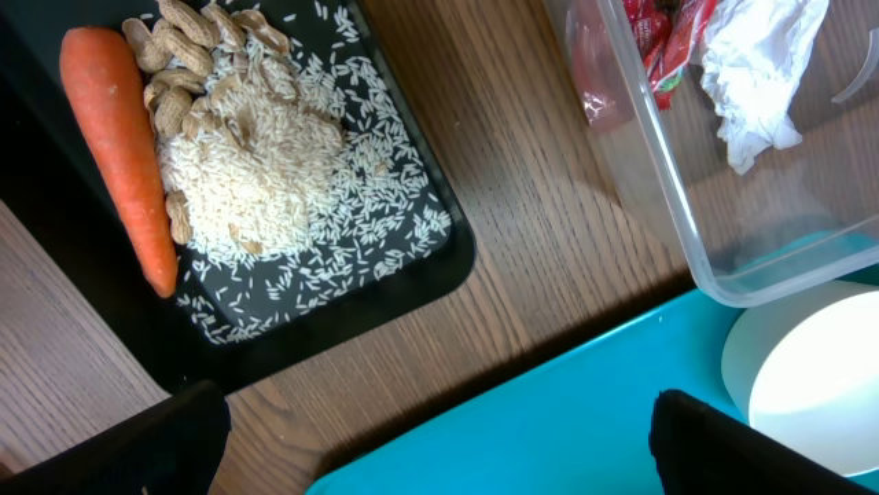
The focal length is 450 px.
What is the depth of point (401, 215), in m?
0.25
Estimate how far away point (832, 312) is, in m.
0.23
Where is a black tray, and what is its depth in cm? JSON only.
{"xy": [52, 191], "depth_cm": 22.4}
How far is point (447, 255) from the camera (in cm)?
25.6
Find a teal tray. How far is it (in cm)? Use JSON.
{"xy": [547, 437], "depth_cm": 30.5}
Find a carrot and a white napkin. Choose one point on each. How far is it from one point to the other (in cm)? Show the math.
Carrot: pixel (102, 81), depth: about 19.9 cm
White napkin: pixel (761, 32), depth: about 20.3 cm
Difference in the image plane: about 30.1 cm
Depth difference = 20.3 - 19.9 = 0.4 cm
Straight-line distance = sqrt(difference in the image plane^2 + depth difference^2) = sqrt(30.1^2 + 0.4^2) = 30.1 cm
